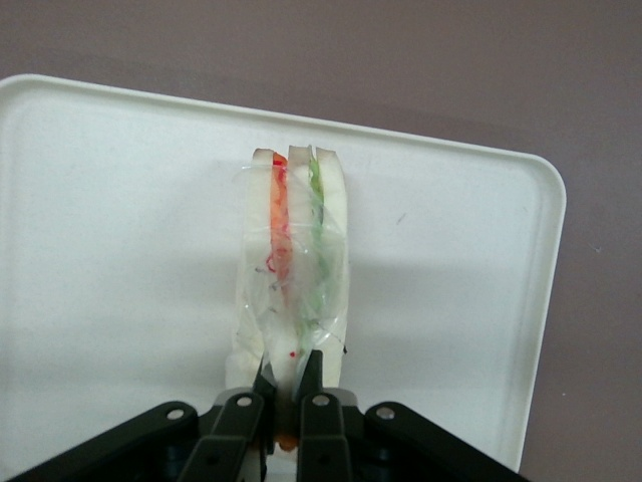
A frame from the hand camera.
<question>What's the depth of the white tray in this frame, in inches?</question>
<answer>Somewhere near 9.4 in.</answer>
